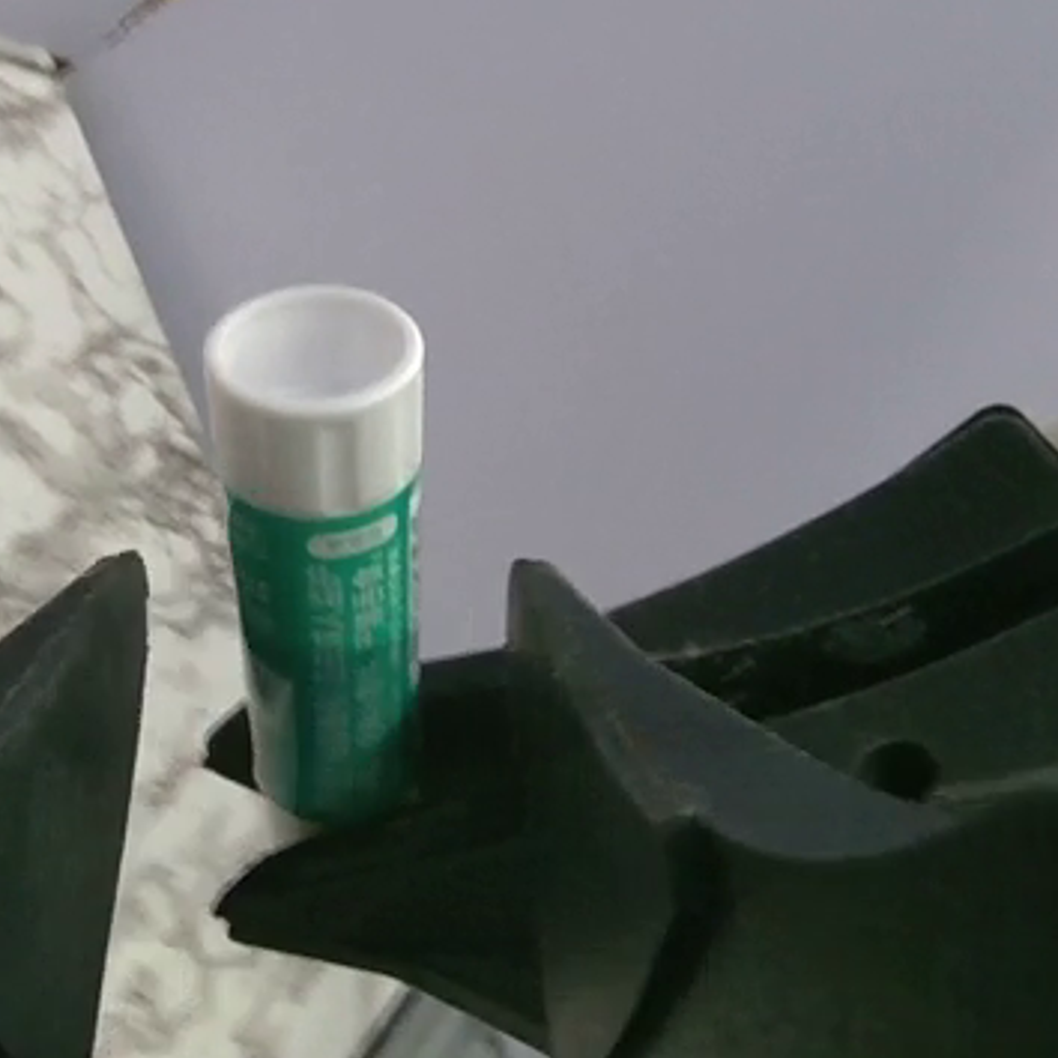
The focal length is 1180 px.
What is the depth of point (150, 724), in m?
0.680
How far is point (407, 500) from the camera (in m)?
0.112
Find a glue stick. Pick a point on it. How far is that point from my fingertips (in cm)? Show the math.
Where the fingertips would meet: at (327, 584), depth ≈ 14.9 cm
Glue stick: at (315, 369), depth ≈ 10.4 cm
Forward = object depth − fingertip depth = 10.4 − 14.9 = -4.5 cm
Right of the fingertips ≈ 0.1 cm
Down from the fingertips ≈ -2.5 cm
Total distance = √(forward² + right² + down²) = √((-4.5)² + 0.1² + (-2.5)²) = 5.1 cm
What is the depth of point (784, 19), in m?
0.743
